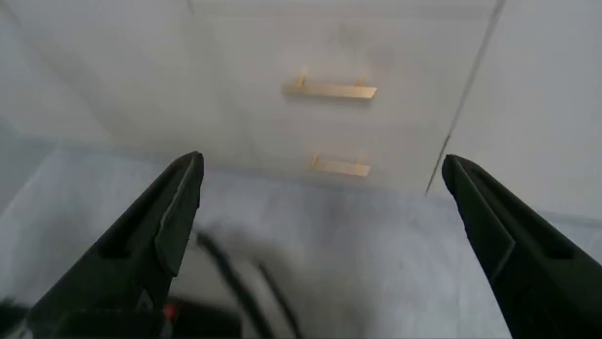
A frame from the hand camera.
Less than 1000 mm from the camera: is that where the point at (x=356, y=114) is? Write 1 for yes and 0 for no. 1
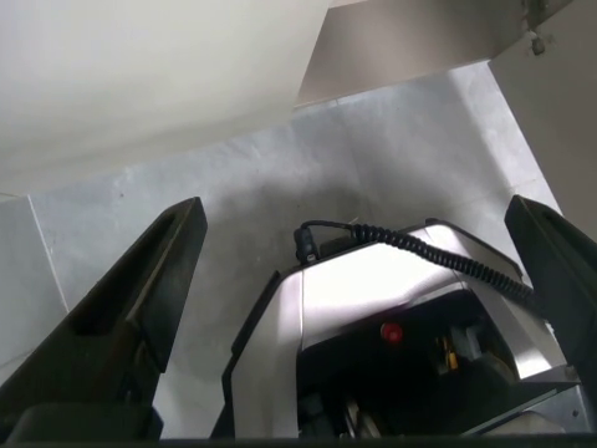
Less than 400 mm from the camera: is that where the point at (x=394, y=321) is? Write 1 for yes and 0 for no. 0
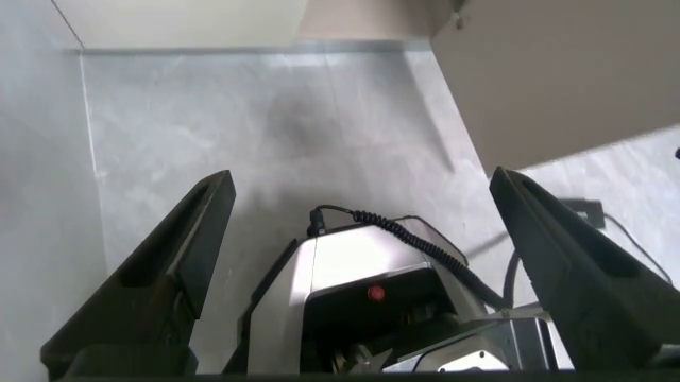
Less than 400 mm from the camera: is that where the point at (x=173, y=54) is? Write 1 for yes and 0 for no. 0
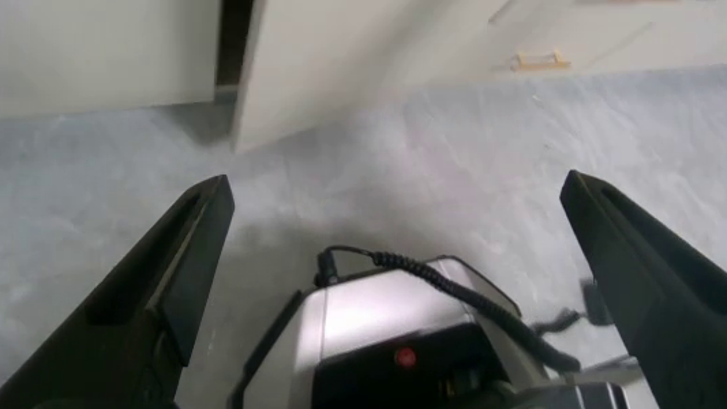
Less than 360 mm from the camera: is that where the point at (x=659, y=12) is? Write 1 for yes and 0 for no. 0
